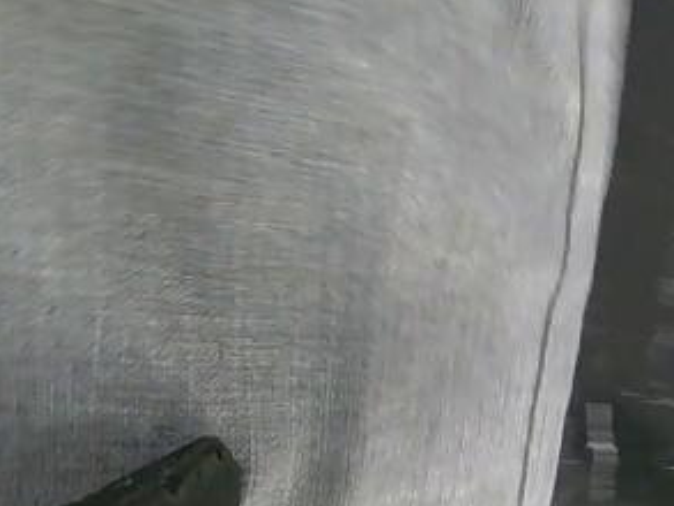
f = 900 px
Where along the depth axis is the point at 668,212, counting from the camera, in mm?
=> 205
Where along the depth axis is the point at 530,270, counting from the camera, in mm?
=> 185
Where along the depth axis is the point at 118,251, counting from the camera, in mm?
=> 144
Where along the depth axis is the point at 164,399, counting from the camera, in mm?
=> 149
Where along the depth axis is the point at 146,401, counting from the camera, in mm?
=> 148
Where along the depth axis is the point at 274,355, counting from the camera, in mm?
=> 158
